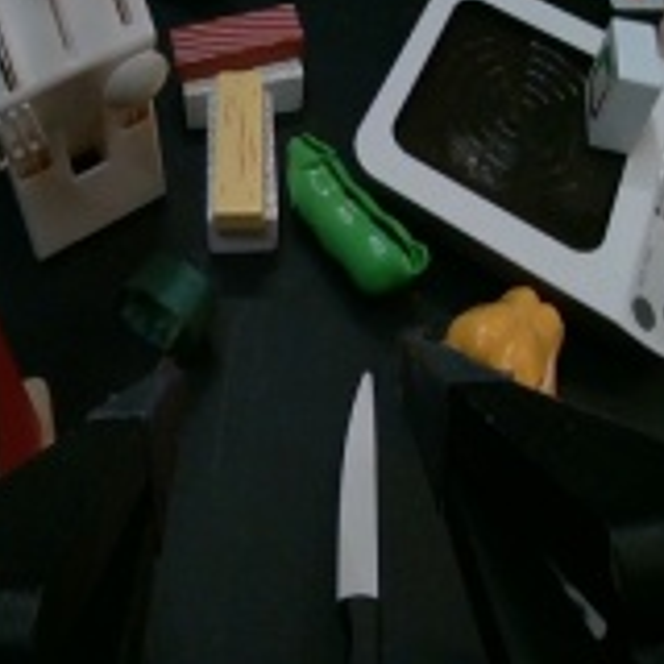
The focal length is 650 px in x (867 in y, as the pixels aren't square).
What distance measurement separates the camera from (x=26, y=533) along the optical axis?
71mm

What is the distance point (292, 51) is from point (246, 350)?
136mm

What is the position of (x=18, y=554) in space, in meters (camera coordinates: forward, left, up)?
(0.068, 0.033, -0.018)

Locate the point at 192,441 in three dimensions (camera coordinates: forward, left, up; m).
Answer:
(0.310, 0.067, -0.039)

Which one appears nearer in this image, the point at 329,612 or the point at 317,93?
the point at 329,612

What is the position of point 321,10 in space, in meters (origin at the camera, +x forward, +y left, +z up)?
(0.421, 0.007, 0.160)

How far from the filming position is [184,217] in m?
0.35

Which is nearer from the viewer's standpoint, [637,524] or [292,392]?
[637,524]

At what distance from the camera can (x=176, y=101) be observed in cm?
38.0

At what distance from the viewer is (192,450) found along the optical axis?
0.31 meters

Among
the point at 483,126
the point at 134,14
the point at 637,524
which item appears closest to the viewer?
the point at 637,524

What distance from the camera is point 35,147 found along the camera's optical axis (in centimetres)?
27.9

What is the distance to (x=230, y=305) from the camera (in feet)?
1.11

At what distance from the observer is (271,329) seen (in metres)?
0.34

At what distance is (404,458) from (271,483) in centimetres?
6.4

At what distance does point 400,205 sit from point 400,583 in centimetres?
14.3

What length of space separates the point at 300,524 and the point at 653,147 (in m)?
0.24

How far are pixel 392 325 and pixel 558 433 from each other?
256 mm

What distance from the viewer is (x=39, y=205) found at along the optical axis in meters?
0.31

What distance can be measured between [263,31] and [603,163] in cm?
19.4

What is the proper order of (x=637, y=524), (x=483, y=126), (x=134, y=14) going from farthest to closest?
(x=483, y=126) → (x=134, y=14) → (x=637, y=524)

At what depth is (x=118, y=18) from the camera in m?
0.27
